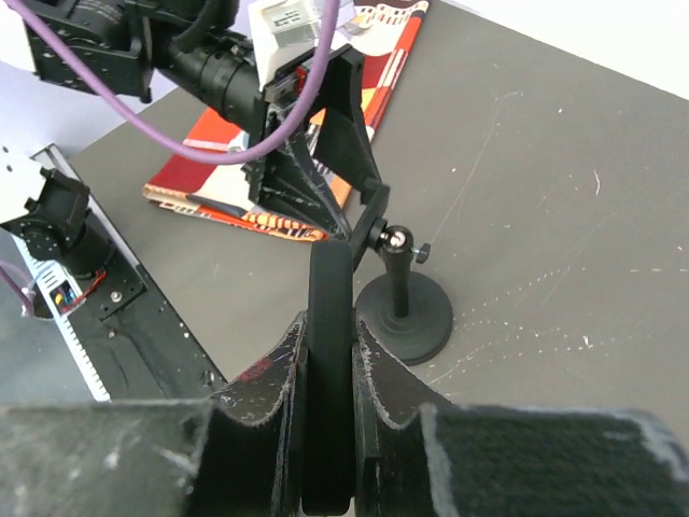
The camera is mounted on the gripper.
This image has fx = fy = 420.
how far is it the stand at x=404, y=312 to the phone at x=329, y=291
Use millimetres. It's about 353 millimetres.
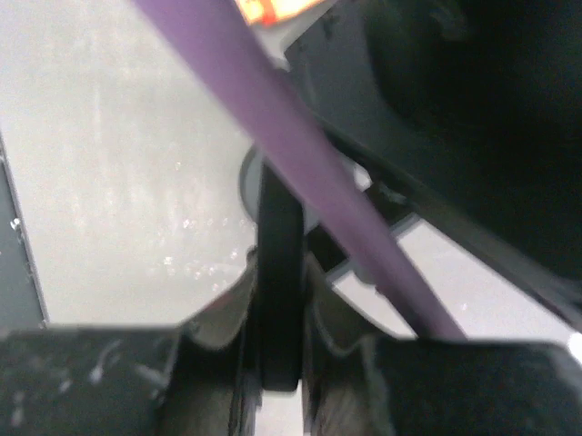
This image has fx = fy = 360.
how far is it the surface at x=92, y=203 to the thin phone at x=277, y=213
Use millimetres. It's about 261 millimetres.
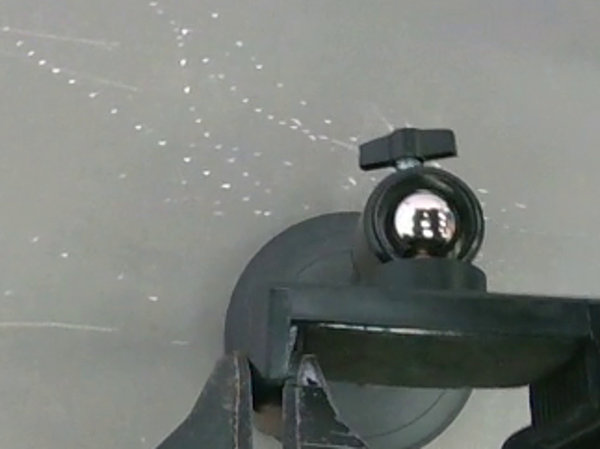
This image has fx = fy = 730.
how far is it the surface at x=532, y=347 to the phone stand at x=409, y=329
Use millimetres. It's about 26 millimetres.
